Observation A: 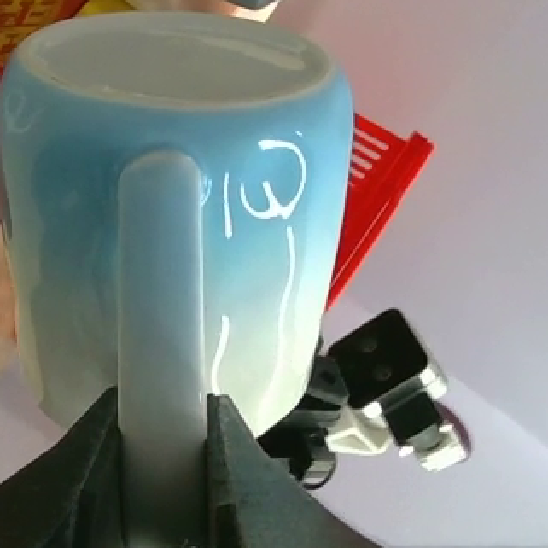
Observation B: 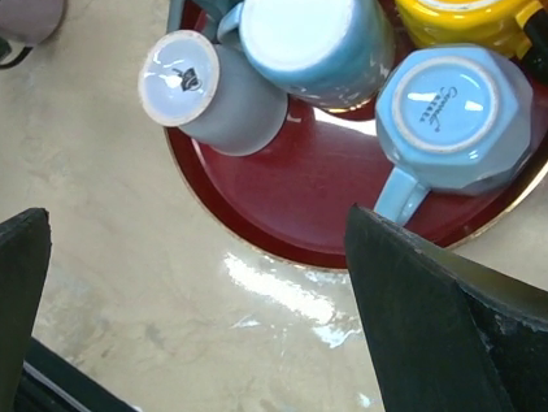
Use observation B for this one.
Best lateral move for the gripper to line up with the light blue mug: right.
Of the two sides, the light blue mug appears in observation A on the left.
